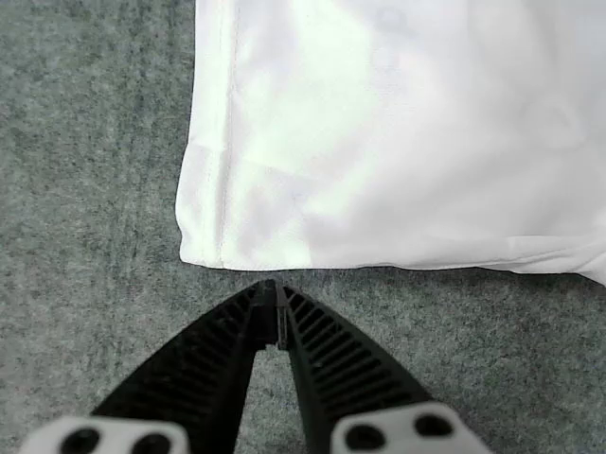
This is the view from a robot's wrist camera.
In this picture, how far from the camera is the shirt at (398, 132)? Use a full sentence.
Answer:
The range from the camera to the shirt at (398, 132) is 18.4 centimeters.
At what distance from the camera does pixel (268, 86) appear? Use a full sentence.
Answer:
Pixel (268, 86) appears at a camera distance of 18.4 centimeters.
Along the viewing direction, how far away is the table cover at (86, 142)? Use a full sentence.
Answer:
The camera sees the table cover at (86, 142) at a depth of 19.3 centimeters.
